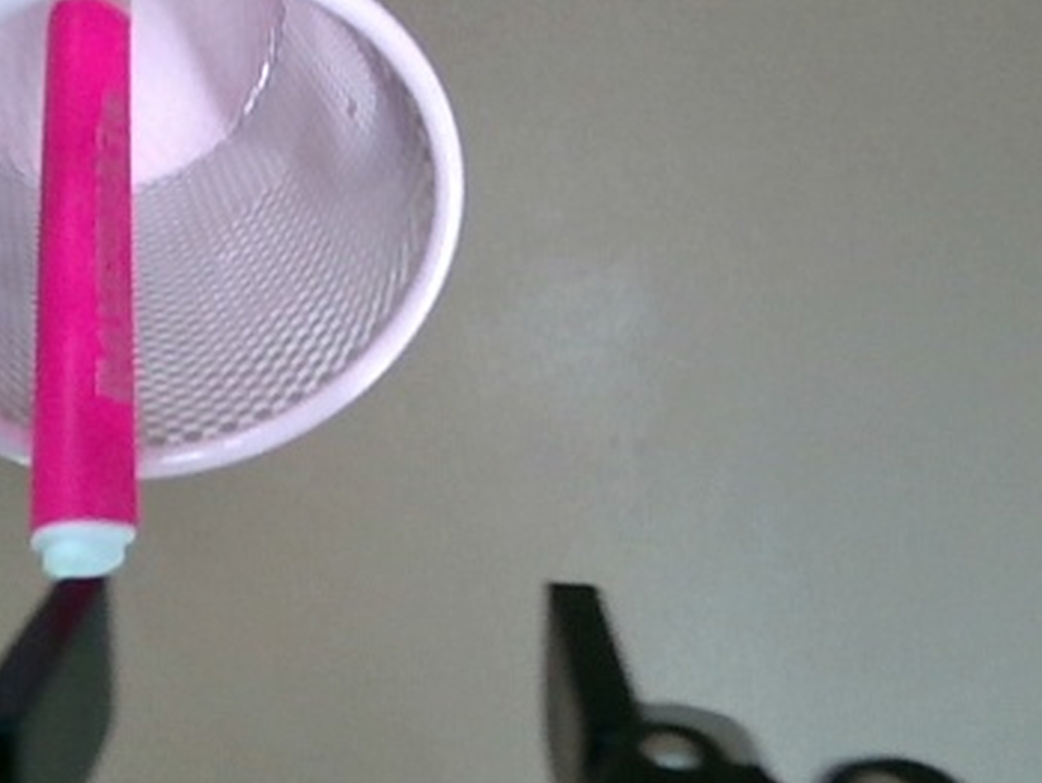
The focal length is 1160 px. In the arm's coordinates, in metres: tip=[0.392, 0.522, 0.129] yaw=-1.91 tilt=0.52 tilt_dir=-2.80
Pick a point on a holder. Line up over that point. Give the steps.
Holder: pixel (317, 308)
Spot straight below the gripper: (263, 458)
Gap right in the picture ~ 0.016 m
Gap up in the picture ~ 0.016 m
Picture right, in the arm's axes = (cos(yaw), sin(yaw)) = (cos(-1.91), sin(-1.91)) = (-0.333, -0.943)
Picture up, in the arm's axes = (-sin(yaw), cos(yaw)) = (0.943, -0.333)
Move = gap right * picture right + gap up * picture up = 0.016 * (-0.333, -0.943) + 0.016 * (0.943, -0.333) = (0.010, -0.020) m
Target = tip + move = (0.392, 0.522) + (0.010, -0.020) = (0.402, 0.502) m
Length of the move = sqrt(0.010**2 + (-0.020)**2) = 0.022 m
Already lined up (within 0.02 m)? 0.022 >= 0.02, so no
